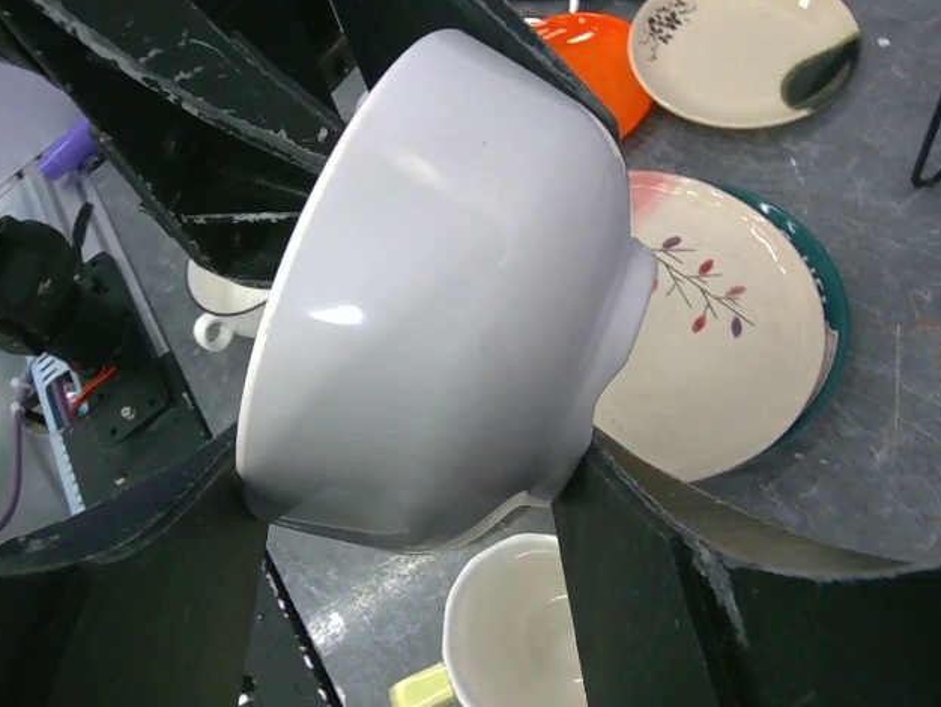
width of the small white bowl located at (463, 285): 5.8 centimetres
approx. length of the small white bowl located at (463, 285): 8.7 centimetres
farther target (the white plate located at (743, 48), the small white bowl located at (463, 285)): the white plate
